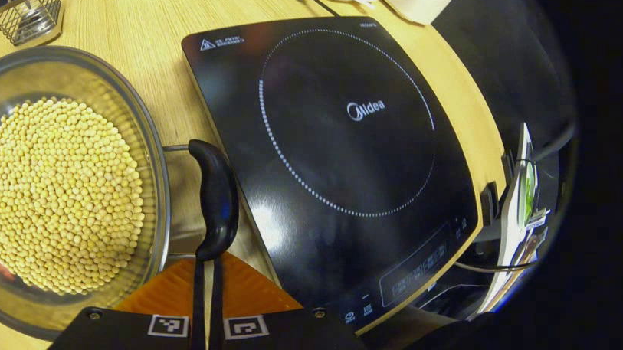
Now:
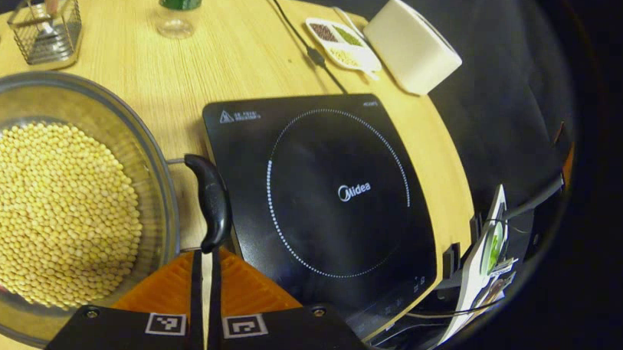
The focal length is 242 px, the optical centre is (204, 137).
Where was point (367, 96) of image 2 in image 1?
[363, 18]
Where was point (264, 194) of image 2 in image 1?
[259, 117]
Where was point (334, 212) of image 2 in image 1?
[347, 133]
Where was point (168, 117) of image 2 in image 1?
[154, 60]
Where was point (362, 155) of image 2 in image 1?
[367, 71]
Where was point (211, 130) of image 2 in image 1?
[192, 59]
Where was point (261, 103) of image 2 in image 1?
[244, 29]
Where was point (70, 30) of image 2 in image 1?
[50, 9]
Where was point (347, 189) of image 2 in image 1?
[357, 107]
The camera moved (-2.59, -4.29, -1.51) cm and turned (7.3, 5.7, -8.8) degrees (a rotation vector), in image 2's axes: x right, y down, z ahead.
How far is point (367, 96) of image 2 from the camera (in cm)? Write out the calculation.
Match in image 1: (363, 18)
Lens distortion: too large to triangulate
Depth ≈ 26.6 cm
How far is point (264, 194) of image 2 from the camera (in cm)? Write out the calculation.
Match in image 1: (259, 117)
Lens distortion: too large to triangulate
Depth ≈ 18.8 cm
